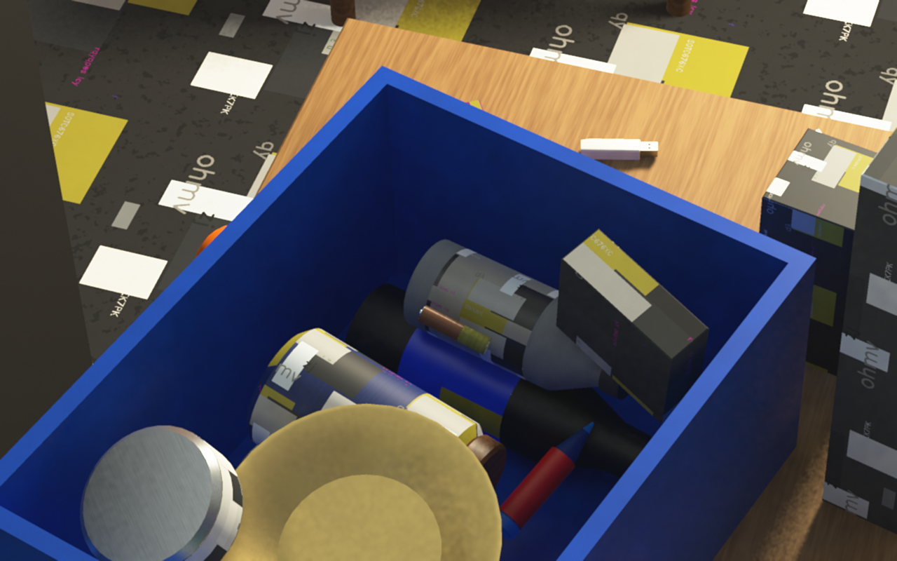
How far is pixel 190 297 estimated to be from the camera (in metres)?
1.605

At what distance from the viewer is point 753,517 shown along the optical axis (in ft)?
5.557

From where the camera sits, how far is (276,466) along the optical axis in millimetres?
1548

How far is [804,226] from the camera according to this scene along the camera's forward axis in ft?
5.534

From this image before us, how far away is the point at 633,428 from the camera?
1683 millimetres

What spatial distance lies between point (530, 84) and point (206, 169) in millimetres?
1132

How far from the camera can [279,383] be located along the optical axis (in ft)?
5.155

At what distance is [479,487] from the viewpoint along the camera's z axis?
4.983 feet

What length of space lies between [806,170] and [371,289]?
296 mm

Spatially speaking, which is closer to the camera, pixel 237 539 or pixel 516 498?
pixel 237 539

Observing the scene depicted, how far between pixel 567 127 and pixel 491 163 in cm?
23.0

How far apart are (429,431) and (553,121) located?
0.440 metres

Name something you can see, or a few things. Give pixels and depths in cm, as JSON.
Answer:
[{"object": "box", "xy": [630, 325], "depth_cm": 155.6}, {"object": "plug", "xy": [618, 149], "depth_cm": 189.2}]

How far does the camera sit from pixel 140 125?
3084mm

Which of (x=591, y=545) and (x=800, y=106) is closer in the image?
(x=591, y=545)

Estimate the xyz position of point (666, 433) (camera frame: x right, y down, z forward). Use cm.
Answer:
(11.7, 8.3, 152.0)

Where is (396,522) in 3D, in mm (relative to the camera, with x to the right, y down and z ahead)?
(-28, 131, 1533)

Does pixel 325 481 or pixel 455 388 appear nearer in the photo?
pixel 325 481
